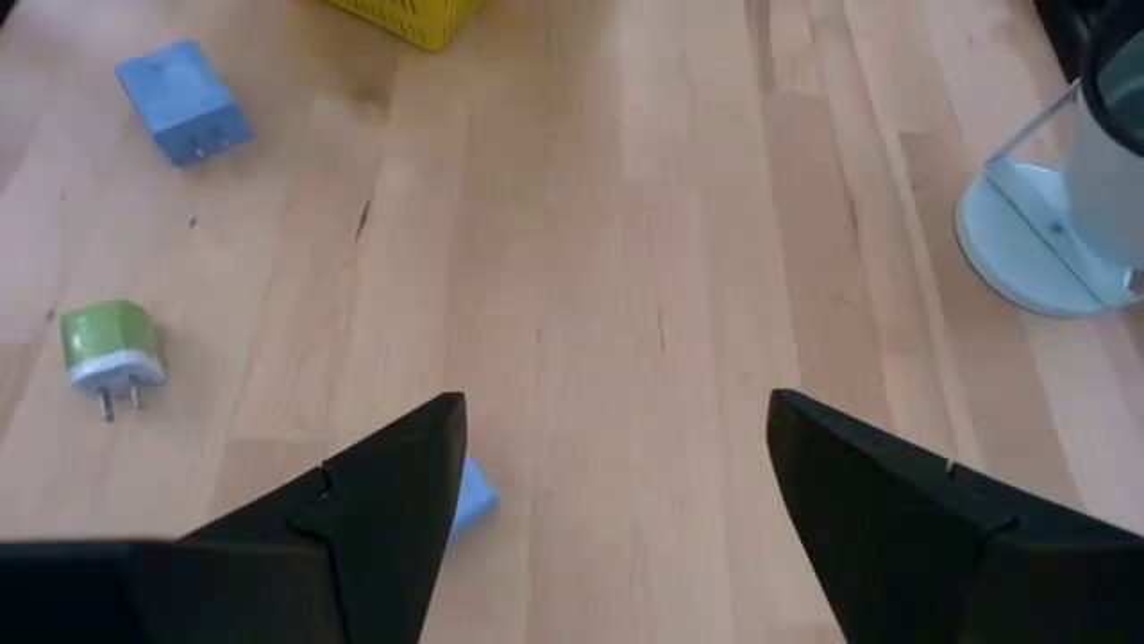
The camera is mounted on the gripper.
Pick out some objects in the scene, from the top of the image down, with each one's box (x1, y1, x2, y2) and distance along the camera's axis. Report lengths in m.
blue block: [116, 41, 252, 166]; 0.301 m
green and white charger: [61, 301, 166, 422]; 0.247 m

